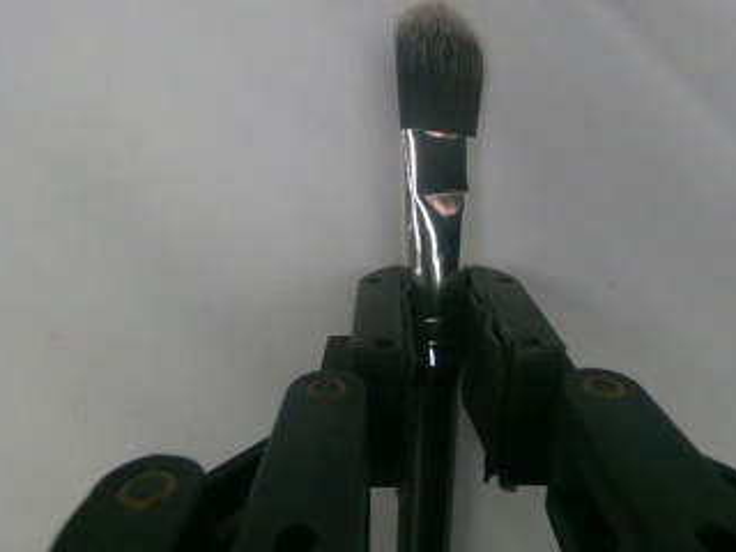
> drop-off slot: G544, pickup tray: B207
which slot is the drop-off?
the drop-off slot is G544.
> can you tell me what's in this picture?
a black gripper is holding a brush with dark bristles and a shiny metal collar over a plain pale surface.
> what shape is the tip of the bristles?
rounded, like a dome
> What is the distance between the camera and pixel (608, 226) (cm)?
roughly 10.6 cm
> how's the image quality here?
it's a bit soft and grainy, with dull, even lighting.
